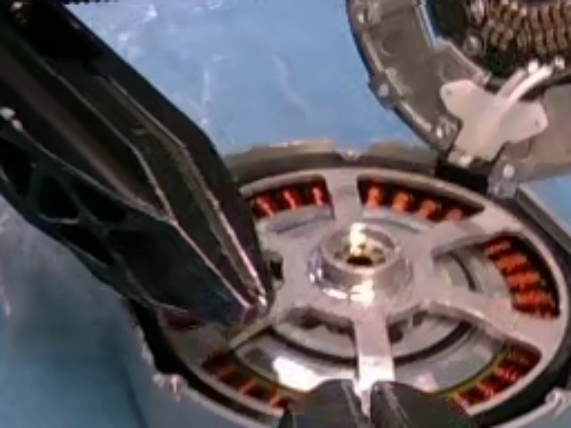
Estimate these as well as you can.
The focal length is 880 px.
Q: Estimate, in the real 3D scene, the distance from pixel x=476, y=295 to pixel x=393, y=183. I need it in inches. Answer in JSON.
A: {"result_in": 1.6}
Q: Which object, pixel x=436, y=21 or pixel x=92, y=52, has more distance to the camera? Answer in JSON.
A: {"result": "pixel x=436, y=21"}
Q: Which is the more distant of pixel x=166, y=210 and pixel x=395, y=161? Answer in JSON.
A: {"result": "pixel x=395, y=161"}
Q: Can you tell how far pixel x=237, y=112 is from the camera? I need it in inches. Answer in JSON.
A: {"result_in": 11.6}
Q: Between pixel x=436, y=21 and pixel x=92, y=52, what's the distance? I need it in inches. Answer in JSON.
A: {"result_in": 3.1}
